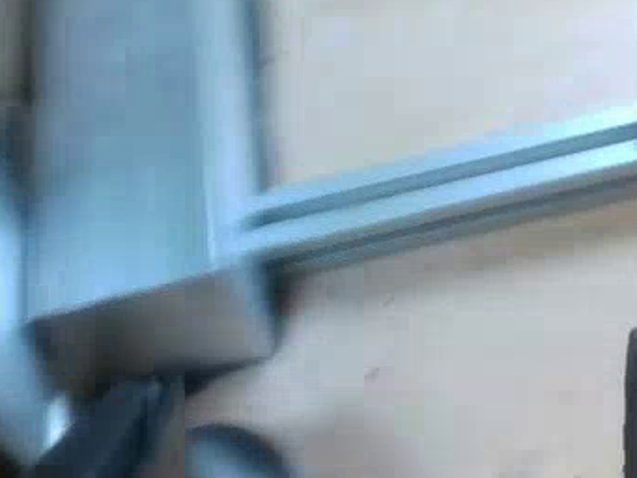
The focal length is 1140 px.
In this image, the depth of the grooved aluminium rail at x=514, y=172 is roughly 0.487 m.
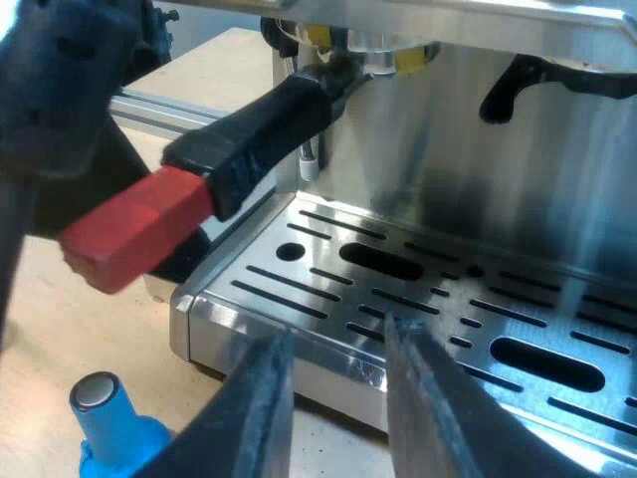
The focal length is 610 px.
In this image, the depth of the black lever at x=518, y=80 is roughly 0.264 m.
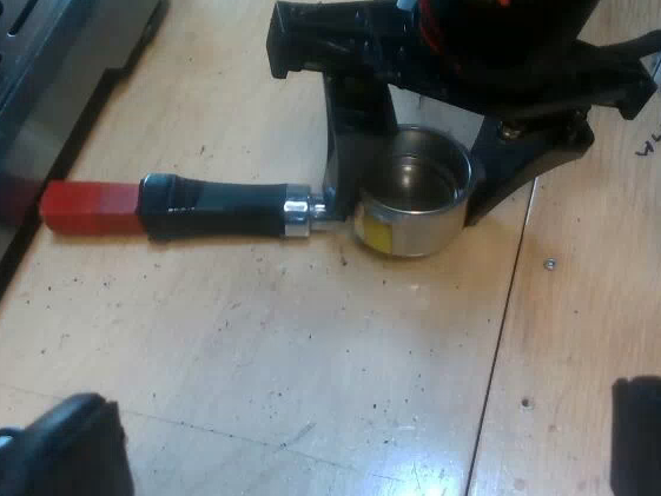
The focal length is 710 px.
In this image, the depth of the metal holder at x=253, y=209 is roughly 0.341 m.
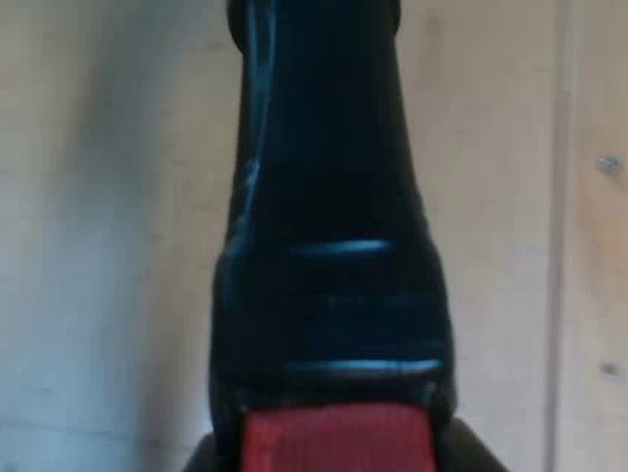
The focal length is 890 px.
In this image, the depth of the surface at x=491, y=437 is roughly 0.258 m.
